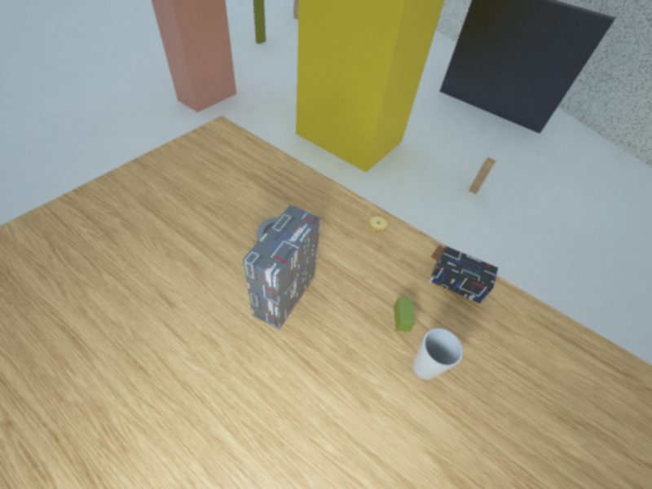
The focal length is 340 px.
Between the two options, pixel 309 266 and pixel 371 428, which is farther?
pixel 309 266

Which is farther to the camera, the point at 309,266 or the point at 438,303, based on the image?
the point at 438,303

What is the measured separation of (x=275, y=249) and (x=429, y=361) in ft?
1.078

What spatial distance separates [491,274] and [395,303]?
220 mm

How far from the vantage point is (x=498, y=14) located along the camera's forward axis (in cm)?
221.2

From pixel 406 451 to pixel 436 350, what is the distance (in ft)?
0.611

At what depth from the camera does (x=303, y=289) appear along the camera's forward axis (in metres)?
0.749

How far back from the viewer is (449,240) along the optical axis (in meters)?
1.757

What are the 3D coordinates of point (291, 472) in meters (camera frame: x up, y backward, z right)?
(-0.369, -0.558, -0.056)

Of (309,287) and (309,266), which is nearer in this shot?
(309,266)

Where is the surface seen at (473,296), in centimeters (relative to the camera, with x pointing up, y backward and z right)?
(-11.7, -78.1, 33.4)

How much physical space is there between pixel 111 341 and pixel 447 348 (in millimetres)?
640

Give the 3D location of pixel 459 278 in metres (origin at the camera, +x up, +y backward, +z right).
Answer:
(-0.075, -0.762, 0.295)

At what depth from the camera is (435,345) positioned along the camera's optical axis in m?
0.661

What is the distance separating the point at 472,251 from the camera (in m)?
1.726

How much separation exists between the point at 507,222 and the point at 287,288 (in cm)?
165.0

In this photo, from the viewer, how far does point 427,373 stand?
63.9 centimetres

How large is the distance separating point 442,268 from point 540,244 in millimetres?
1342

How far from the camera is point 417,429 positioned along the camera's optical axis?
0.613 metres

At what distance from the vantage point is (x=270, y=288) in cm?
59.1

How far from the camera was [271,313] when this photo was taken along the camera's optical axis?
665 millimetres
